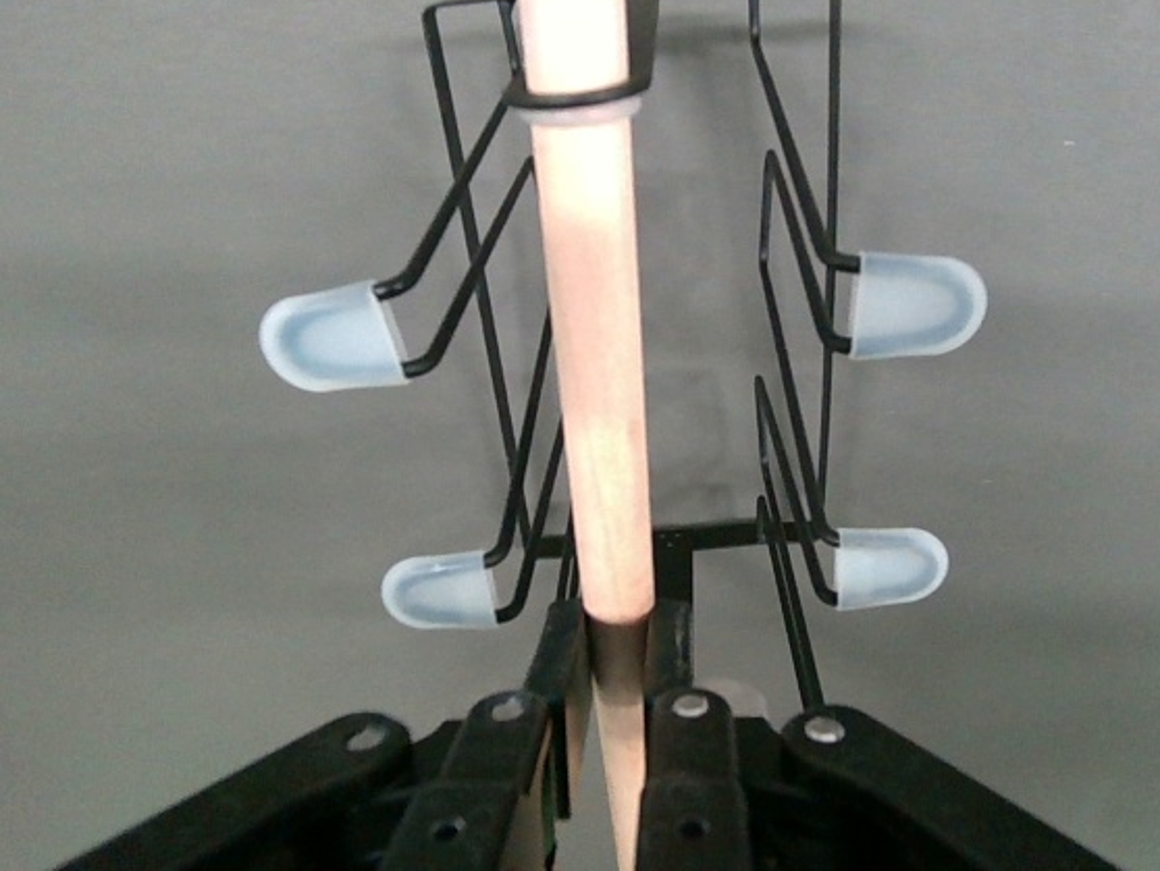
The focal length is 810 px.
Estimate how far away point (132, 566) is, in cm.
37.4
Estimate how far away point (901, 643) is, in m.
0.39
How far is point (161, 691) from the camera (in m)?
0.40
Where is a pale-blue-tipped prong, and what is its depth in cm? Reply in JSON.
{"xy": [329, 339], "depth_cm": 12.5}
